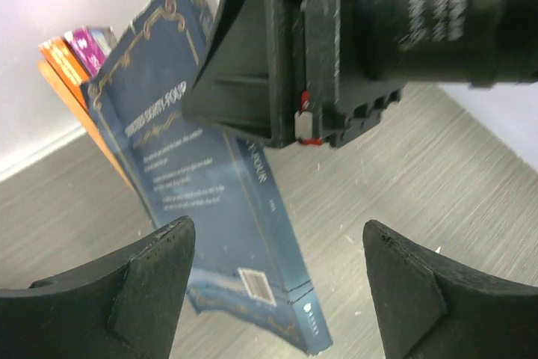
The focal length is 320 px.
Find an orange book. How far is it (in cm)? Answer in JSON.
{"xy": [55, 50], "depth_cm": 32.6}
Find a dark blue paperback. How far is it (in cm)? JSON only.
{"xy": [198, 172], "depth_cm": 19.1}
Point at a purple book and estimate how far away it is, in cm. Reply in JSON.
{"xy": [93, 41], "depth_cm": 34.1}
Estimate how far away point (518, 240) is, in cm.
56.6
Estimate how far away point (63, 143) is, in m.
0.552
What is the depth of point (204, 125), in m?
0.160
